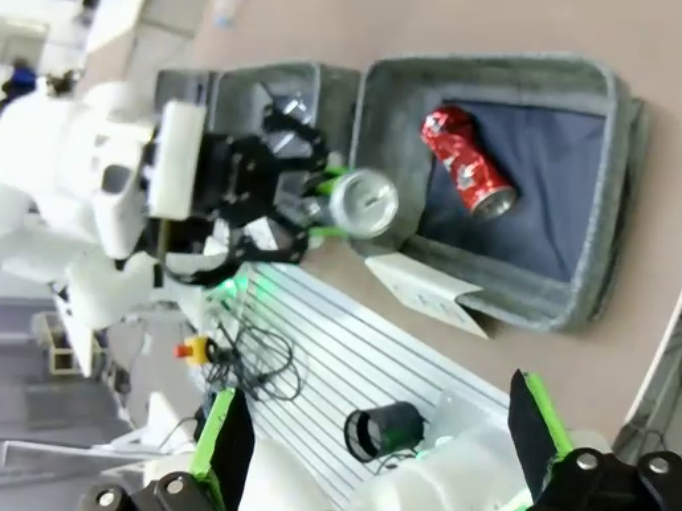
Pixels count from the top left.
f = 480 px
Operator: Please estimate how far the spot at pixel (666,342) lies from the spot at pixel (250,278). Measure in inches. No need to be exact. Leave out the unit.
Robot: 35
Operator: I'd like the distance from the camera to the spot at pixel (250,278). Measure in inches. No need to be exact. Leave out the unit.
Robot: 44
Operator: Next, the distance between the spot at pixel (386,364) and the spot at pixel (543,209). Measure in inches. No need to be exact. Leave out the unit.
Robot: 17
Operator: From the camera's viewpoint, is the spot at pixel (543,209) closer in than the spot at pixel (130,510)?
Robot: nope
